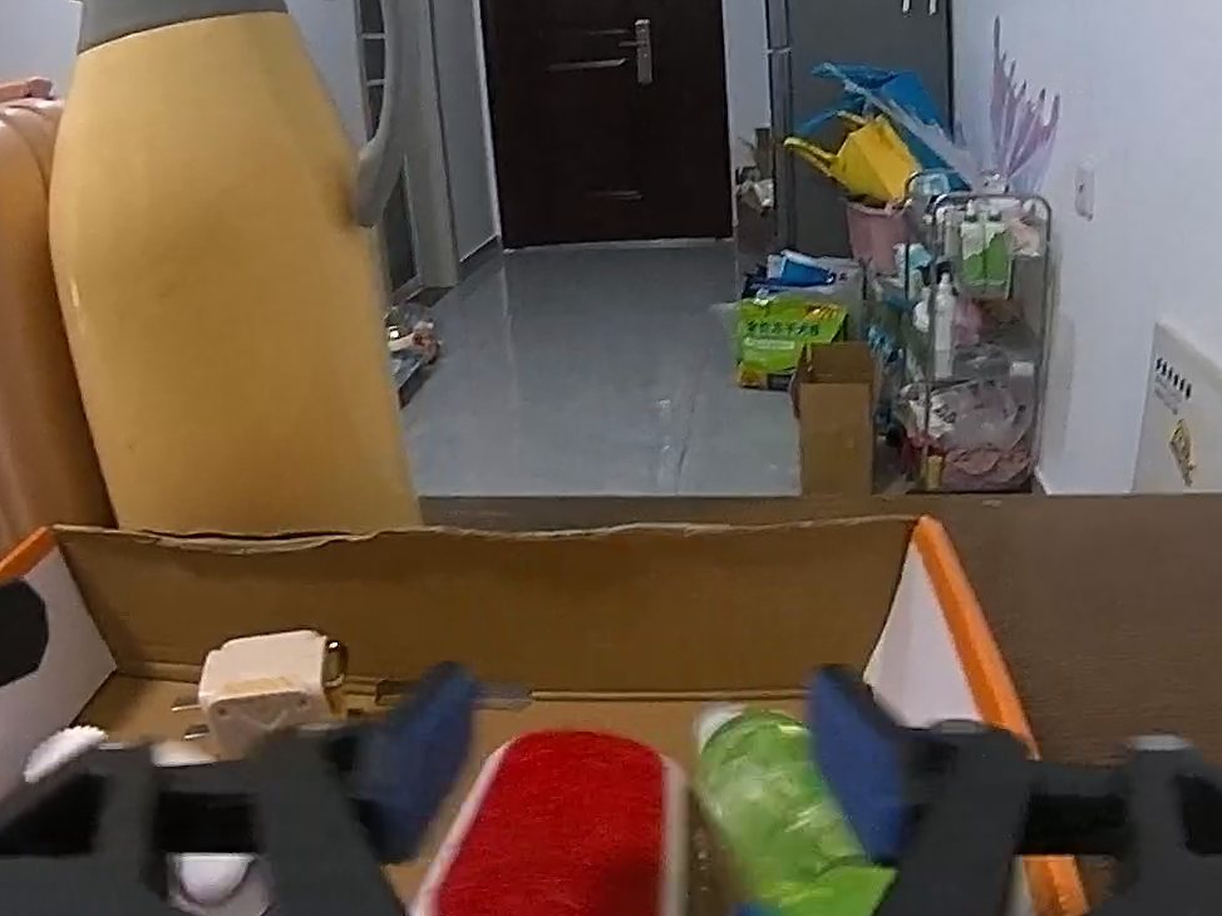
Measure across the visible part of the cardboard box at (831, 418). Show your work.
Physical span ~ 16.6 cm
Opposite edges: (797, 418), (873, 418)
Span in the image = 873 - 797 = 76 px
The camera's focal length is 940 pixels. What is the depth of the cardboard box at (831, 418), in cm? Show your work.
Depth = focal length * physical span / span in the image = 940 * 16.6 / 76 = 205.3 cm
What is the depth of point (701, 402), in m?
2.74
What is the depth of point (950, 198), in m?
1.73
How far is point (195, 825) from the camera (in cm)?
8.2
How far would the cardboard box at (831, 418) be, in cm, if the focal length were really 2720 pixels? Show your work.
Depth = focal length * physical span / span in the image = 2720 * 16.6 / 76 = 594.1 cm
